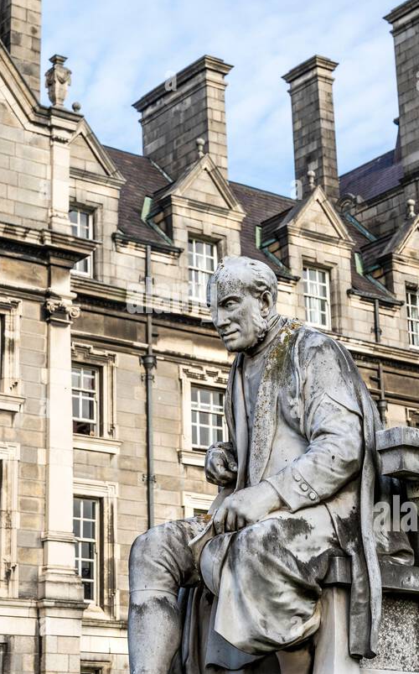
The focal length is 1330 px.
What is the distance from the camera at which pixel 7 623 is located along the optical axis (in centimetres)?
2206

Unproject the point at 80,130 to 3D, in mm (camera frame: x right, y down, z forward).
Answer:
(-2768, -4408, 28299)

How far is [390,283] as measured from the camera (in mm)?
32861

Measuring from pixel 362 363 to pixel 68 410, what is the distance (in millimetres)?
9161

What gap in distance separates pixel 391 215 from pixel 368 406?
101 feet

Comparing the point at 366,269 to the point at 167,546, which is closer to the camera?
the point at 167,546

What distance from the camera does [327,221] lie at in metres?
32.3

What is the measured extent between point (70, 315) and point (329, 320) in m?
8.44

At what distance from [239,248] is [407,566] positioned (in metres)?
24.5

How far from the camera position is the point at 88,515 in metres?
25.5

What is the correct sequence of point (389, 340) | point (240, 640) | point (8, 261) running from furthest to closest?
point (389, 340), point (8, 261), point (240, 640)

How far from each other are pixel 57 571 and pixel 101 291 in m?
6.20

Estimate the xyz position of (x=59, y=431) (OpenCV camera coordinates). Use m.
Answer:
(-2.71, 1.69, 23.80)

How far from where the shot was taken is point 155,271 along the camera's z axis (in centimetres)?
2815

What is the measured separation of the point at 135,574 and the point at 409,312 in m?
27.4

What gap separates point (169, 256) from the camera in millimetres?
28537

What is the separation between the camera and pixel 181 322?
27636mm

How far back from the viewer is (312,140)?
36917 mm

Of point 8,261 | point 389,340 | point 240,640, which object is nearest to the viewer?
point 240,640

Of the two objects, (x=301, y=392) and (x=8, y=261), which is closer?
(x=301, y=392)

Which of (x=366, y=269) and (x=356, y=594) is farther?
(x=366, y=269)

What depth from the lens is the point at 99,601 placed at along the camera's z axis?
2487cm

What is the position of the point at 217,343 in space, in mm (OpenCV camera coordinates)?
(167, 141, 27969)
